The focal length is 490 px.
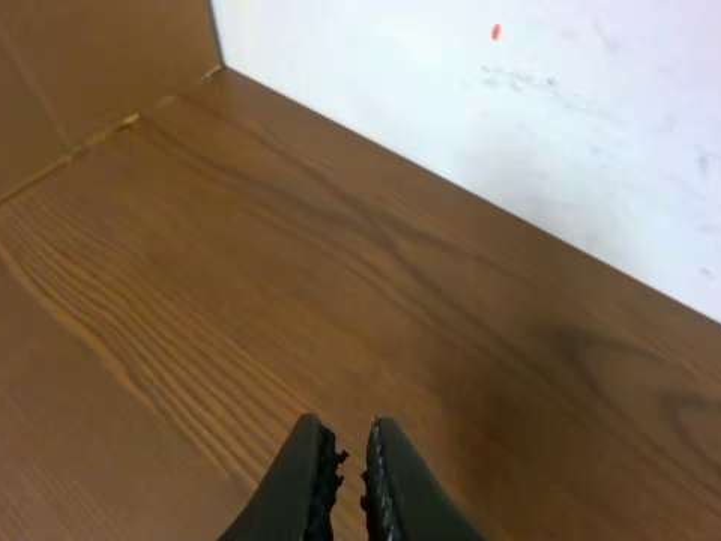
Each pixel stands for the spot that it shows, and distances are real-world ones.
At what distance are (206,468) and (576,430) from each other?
0.275 meters

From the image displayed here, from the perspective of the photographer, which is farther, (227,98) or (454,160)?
(227,98)

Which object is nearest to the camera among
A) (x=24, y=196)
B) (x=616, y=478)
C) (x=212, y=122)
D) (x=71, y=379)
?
(x=616, y=478)

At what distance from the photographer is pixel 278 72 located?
1.867 ft

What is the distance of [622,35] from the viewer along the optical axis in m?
0.330

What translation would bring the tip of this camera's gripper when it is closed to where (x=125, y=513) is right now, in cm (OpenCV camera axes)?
(-15.8, 13.2, 23.2)

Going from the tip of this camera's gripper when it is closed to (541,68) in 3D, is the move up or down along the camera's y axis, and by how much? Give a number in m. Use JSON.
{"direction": "up", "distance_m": 0.190}

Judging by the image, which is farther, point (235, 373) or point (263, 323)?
point (263, 323)

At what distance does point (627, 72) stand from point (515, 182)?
0.453 feet

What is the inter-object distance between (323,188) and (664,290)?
0.333m

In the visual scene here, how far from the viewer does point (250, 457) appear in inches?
13.82

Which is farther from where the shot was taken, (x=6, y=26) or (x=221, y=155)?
(x=221, y=155)

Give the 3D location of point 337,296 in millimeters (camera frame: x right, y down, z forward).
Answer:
(-21, 23, 430)

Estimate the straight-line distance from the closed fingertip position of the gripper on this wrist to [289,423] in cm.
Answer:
28.7

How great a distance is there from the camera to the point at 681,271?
1.365ft

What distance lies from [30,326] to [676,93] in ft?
1.728

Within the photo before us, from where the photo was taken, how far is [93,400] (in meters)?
0.370

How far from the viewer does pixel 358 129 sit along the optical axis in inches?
21.66

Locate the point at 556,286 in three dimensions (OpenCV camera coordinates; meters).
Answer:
(0.176, 0.014, 0.443)

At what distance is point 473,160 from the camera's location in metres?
0.476

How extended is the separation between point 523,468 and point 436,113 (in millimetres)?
318

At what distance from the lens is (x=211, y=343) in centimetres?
40.0

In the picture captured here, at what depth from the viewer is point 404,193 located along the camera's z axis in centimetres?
50.2

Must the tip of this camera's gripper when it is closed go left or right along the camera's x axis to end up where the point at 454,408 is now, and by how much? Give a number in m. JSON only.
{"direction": "right", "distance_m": 0.075}

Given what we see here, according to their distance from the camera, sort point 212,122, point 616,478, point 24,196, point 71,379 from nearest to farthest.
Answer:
1. point 616,478
2. point 71,379
3. point 24,196
4. point 212,122

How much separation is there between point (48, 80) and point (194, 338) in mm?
298

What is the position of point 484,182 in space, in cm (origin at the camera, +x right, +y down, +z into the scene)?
(12.2, -8.7, 48.6)
